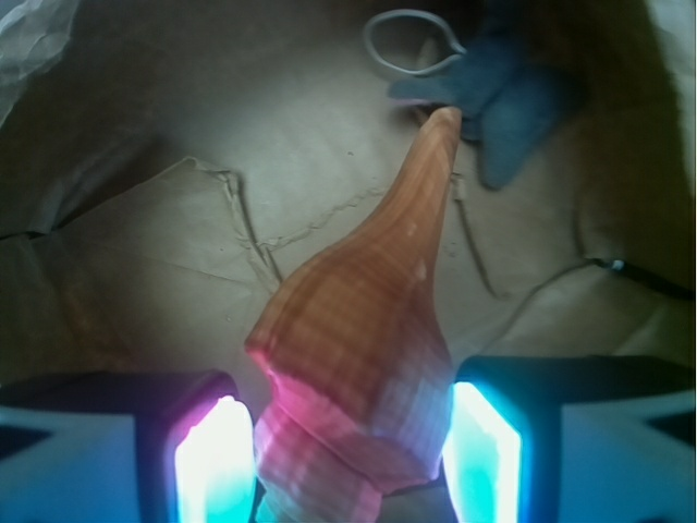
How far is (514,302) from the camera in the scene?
0.194 m

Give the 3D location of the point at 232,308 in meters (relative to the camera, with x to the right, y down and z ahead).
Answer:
(-0.053, 0.023, 0.193)

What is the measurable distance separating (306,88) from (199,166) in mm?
69

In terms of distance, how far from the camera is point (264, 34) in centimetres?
16.2

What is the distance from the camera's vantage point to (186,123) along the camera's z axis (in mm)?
179

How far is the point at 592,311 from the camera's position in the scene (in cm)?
19.4

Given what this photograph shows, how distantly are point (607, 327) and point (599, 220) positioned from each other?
0.200ft

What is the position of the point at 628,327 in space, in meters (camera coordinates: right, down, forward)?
(0.171, 0.035, 0.194)

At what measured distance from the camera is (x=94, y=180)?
6.95 inches

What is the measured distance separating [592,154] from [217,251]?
8.09 inches

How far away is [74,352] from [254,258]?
0.380 feet

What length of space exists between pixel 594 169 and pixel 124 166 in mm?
245

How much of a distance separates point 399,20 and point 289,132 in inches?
3.09

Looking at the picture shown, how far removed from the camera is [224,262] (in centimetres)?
19.2

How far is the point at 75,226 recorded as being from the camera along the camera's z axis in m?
0.188

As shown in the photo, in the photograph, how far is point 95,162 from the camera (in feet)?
0.559

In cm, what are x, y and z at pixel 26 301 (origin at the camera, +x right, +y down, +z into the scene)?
(-17.3, 2.0, 19.1)

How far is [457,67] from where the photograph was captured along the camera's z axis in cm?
15.0
